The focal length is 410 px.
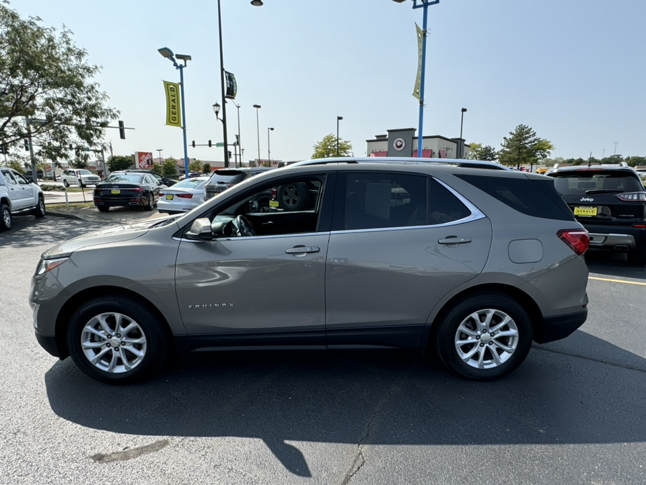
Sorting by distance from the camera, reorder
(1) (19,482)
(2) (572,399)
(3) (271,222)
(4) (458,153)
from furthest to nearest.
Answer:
1. (4) (458,153)
2. (3) (271,222)
3. (2) (572,399)
4. (1) (19,482)

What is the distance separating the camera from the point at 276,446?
2.49 meters

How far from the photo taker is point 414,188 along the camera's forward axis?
3.21 meters

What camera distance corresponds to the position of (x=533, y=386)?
3195mm

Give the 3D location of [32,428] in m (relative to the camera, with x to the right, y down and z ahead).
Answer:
(-1.89, 1.21, 2.66)

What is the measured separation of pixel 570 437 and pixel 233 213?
3.12m

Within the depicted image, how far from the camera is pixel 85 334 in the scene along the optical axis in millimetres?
3115

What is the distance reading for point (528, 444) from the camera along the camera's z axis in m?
2.52

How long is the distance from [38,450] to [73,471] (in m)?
0.36

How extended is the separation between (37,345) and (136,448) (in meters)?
2.15

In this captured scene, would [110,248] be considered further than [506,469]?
Yes

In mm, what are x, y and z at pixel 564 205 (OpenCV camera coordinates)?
(1949, -302, 3295)

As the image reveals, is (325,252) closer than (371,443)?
No

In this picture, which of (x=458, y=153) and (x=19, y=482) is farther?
(x=458, y=153)

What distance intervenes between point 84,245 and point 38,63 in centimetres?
1677

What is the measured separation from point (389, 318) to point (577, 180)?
560cm

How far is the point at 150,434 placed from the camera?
261 cm

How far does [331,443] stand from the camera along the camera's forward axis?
8.27ft

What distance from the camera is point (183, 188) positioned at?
13242 mm

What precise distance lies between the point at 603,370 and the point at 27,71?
64.2 feet

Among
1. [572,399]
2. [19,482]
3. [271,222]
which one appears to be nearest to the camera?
[19,482]

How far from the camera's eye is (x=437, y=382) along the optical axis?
3240mm

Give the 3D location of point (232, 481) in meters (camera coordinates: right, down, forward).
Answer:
(-0.49, 1.30, 2.21)
